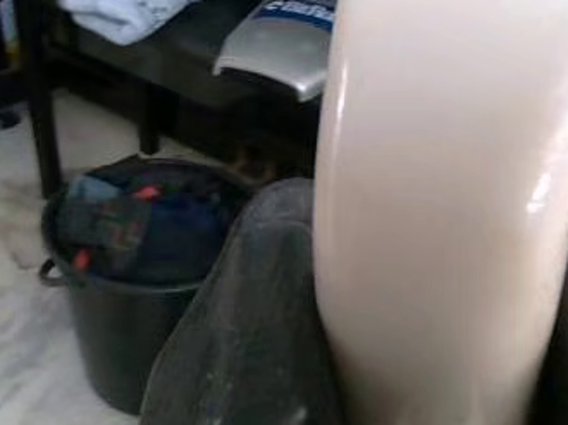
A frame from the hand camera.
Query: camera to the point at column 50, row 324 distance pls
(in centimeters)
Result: 110.2 cm.
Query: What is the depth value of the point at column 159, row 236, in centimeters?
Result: 87.0 cm.
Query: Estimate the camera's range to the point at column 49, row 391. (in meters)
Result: 1.000 m.
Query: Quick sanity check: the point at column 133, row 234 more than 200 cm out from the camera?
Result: No.
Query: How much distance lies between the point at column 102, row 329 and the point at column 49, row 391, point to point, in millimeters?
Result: 197 mm.
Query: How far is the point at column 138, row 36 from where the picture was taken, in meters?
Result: 0.915 m.
